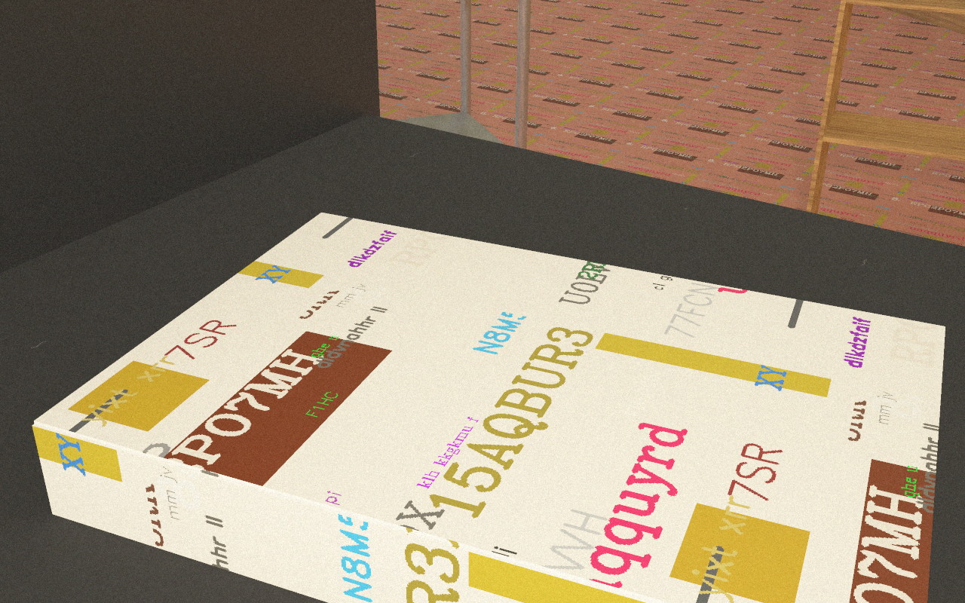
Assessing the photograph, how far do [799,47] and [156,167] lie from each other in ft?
11.574

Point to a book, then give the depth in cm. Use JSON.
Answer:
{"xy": [512, 432], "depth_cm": 30.7}

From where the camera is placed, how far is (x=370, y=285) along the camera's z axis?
1.267 ft

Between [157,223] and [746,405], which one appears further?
[157,223]

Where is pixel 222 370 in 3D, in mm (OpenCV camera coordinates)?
(-81, 22, 335)

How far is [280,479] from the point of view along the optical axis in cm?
28.7

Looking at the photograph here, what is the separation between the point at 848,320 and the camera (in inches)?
14.41

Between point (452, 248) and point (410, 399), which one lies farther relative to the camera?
point (452, 248)

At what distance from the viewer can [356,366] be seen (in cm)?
33.7

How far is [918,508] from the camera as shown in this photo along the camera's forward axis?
27.8 centimetres

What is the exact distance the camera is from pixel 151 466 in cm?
29.6

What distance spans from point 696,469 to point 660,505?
0.020 metres

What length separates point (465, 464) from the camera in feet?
0.961

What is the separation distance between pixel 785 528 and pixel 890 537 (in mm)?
26

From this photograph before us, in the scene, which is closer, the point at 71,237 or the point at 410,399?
the point at 410,399

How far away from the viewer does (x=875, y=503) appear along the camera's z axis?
280 millimetres

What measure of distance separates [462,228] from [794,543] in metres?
0.278

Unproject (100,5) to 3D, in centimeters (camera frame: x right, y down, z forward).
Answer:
(-16.9, -13.1, 47.4)
